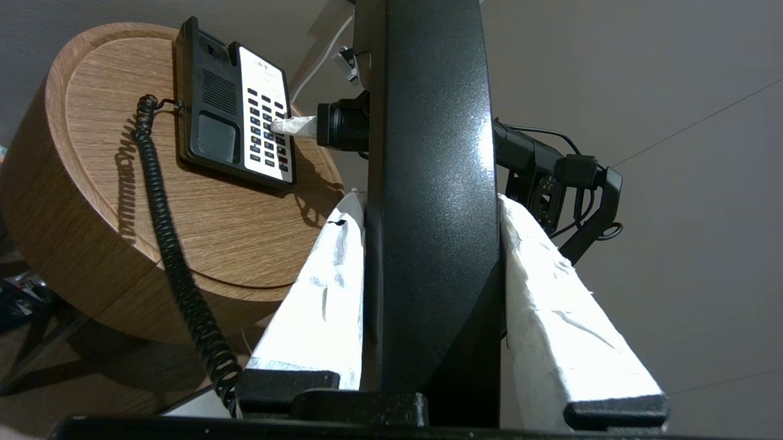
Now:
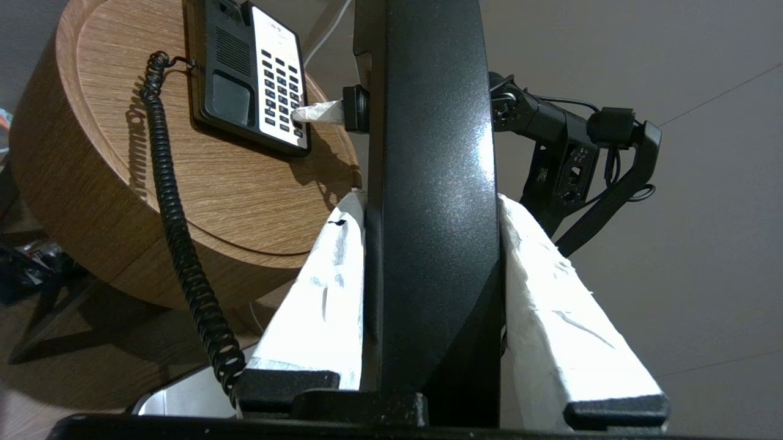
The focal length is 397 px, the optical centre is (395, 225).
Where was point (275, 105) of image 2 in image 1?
[260, 141]
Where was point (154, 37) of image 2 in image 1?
[142, 79]
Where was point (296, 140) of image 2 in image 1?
[281, 175]
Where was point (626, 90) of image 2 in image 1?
[606, 117]
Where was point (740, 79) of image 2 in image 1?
[713, 107]
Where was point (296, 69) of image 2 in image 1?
[282, 105]
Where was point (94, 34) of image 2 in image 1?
[83, 80]
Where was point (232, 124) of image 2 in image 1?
[217, 162]
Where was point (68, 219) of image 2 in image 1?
[55, 258]
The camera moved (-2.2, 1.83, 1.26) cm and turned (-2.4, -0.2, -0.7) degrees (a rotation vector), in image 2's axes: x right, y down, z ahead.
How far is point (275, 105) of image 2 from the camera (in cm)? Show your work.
In image 1: (260, 141)
Lens distortion: small
Corrected for the turn = (260, 141) rotated by (2.4, 0.2, 0.7) degrees = (261, 122)
Parallax in y = 122 - 105 = 17 px
Pixels from centre = 122 - 225 = -103 px
Depth = (focal length * move down - pixels from centre * move ahead) / parallax = (397 * 1.83 - (-103) * 1.26) / 17 = (726.51 - (-129.78)) / 17 = 856.29 / 17 = 50.4 cm
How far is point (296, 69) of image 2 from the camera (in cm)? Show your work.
In image 1: (282, 105)
Lens distortion: small
Corrected for the turn = (282, 105) rotated by (2.4, 0.2, 0.7) degrees = (284, 85)
Parallax in y = 85 - 69 = 16 px
Pixels from centre = 85 - 225 = -140 px
Depth = (focal length * move down - pixels from centre * move ahead) / parallax = (397 * 1.83 - (-140) * 1.26) / 16 = (726.51 - (-176.4)) / 16 = 902.91 / 16 = 56.4 cm
